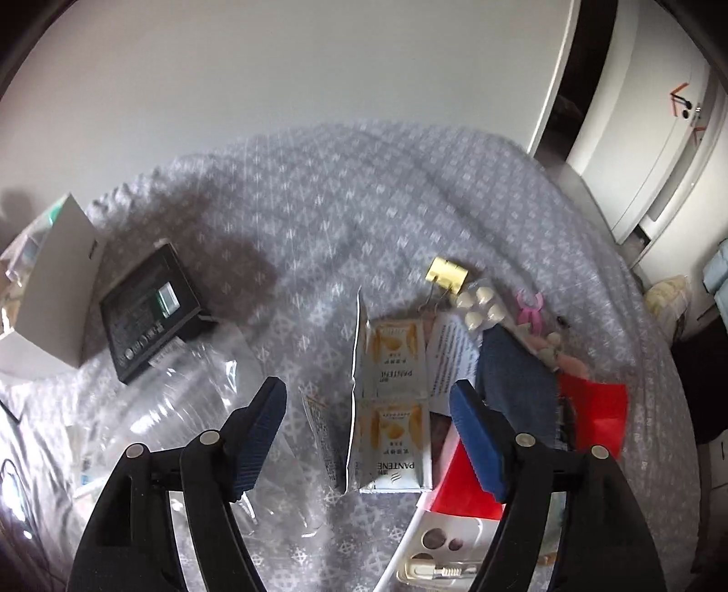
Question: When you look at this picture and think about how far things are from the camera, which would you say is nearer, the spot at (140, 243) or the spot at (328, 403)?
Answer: the spot at (328, 403)

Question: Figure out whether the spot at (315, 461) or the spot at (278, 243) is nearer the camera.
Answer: the spot at (315, 461)

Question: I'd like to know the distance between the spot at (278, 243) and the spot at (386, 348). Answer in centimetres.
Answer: 15 centimeters

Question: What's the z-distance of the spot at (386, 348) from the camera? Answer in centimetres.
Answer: 22 centimeters

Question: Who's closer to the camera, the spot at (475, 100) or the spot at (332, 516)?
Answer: the spot at (332, 516)

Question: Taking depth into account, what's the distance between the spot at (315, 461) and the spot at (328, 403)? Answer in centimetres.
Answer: 5 centimeters

